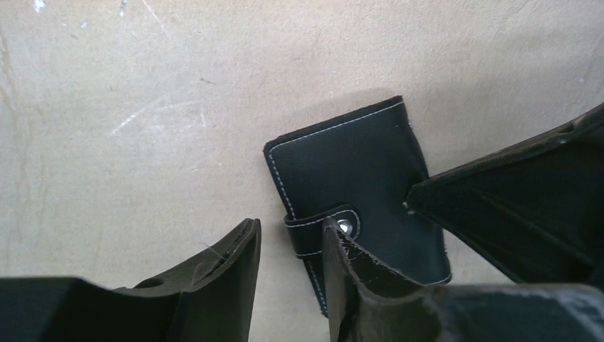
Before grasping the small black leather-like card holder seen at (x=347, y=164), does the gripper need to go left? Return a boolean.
false
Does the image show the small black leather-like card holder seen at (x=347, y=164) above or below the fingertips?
above
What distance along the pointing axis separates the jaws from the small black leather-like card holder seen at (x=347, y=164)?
3 centimetres
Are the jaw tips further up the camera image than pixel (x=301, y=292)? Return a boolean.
true
